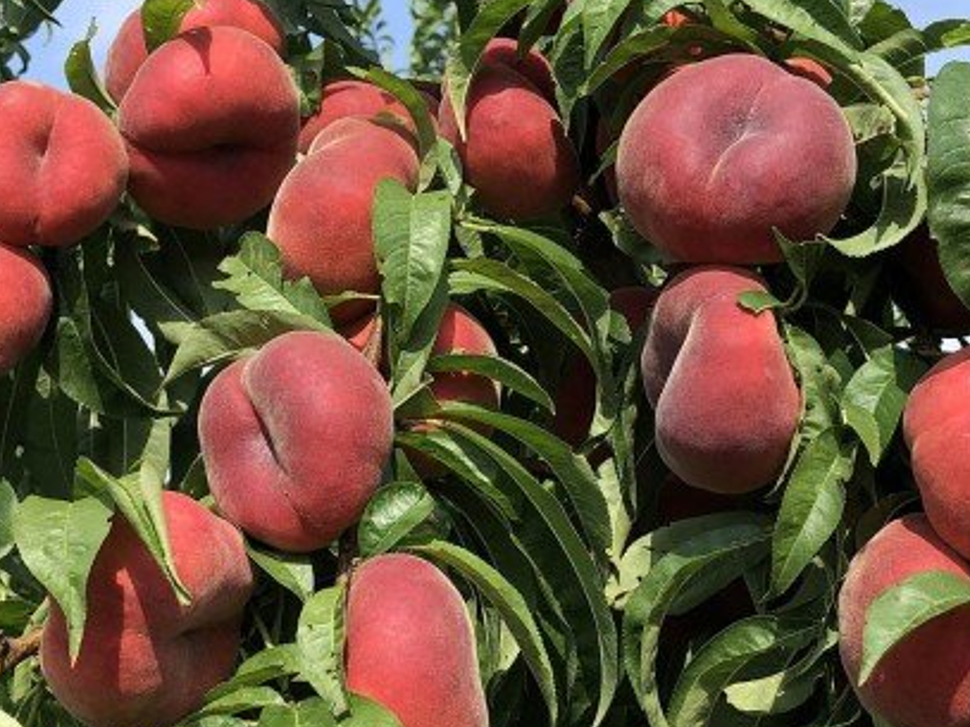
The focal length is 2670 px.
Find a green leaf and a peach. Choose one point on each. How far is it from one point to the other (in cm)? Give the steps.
Green leaf: pixel (506, 611), depth ≈ 84.6 cm
Peach: pixel (153, 625), depth ≈ 81.3 cm
Gap in the image plane ≈ 10.7 cm
Depth gap = 84.6 - 81.3 = 3.3 cm
Distance = √(gap in the image plane² + depth gap²) = √(10.7² + 3.3²) = 11.2 cm
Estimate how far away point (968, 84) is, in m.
0.848
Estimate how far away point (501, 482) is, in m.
0.890
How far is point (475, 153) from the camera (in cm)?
96.8
